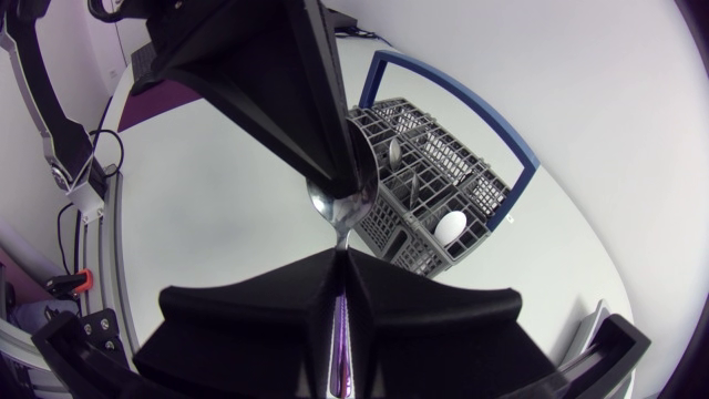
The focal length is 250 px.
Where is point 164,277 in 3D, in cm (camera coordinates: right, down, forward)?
(-24.3, 12.3, 26.0)

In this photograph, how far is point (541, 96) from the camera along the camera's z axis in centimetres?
45.5

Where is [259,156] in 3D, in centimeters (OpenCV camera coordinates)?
(-14.4, -5.1, 41.1)

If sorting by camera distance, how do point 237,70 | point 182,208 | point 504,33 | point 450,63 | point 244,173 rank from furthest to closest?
1. point 450,63
2. point 504,33
3. point 244,173
4. point 182,208
5. point 237,70

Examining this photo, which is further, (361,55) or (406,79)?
(361,55)

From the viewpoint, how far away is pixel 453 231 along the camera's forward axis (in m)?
0.200

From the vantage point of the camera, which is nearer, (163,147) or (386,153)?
(386,153)

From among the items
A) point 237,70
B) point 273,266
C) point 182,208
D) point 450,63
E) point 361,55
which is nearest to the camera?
point 237,70

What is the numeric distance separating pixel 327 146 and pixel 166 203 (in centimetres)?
37.0

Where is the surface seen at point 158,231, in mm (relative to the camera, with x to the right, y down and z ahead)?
(-277, 66, 299)

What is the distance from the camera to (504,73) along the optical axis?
519mm

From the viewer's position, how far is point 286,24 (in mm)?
64

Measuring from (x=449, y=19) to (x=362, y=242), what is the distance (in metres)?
0.686

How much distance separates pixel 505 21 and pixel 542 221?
0.494 meters

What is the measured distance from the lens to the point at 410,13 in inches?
27.10

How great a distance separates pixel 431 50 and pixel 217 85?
0.812 m

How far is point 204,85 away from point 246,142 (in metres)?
0.389

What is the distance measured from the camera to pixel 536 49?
40.6 centimetres

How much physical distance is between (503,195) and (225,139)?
45.6 centimetres

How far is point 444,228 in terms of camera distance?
0.201 m

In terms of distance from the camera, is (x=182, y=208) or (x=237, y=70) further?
(x=182, y=208)

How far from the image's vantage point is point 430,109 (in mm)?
571

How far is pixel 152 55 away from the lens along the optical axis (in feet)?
2.092
